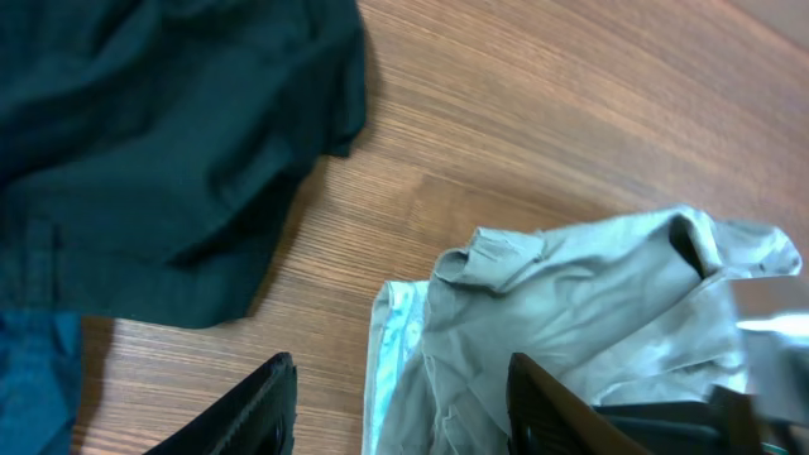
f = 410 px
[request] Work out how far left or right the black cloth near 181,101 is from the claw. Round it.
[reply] Left by 0.11 metres
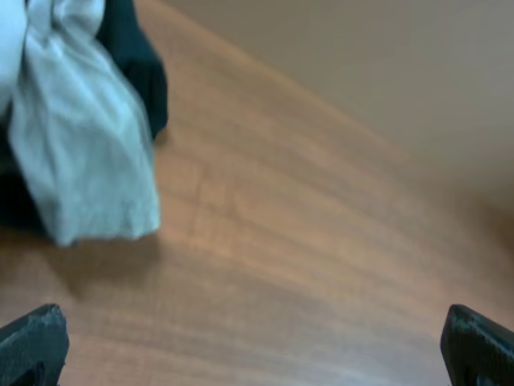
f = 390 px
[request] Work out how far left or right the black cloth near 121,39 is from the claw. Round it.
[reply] Left by 0.11 metres
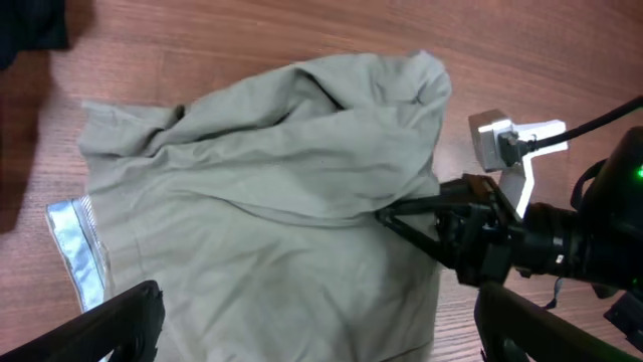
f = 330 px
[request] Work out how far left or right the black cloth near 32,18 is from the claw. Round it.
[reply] Left by 0.17 metres
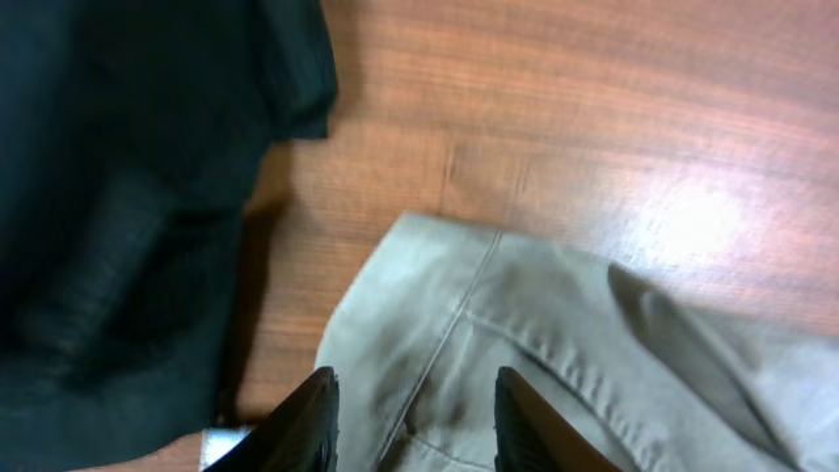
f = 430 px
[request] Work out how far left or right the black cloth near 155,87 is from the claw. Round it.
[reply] Left by 0.06 metres
